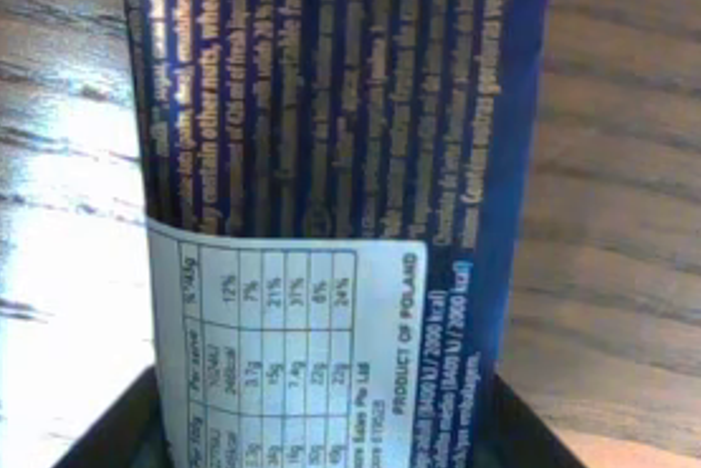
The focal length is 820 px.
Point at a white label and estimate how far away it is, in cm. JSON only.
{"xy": [287, 314], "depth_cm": 6.7}
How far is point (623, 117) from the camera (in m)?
0.083
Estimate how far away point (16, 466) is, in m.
0.102
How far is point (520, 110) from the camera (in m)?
0.064
